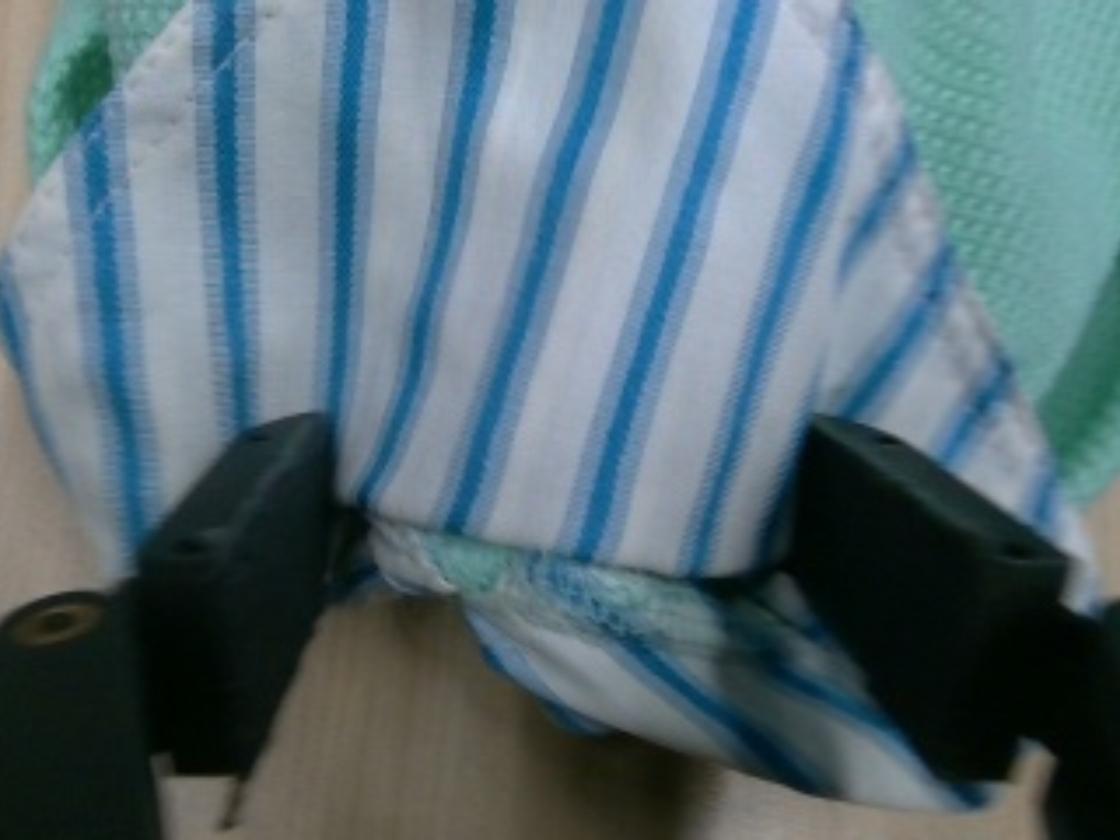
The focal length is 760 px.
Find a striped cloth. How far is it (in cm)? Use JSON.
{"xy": [533, 232], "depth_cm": 7.9}
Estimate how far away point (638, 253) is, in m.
0.08
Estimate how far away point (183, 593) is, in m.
0.06
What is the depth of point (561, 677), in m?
0.08
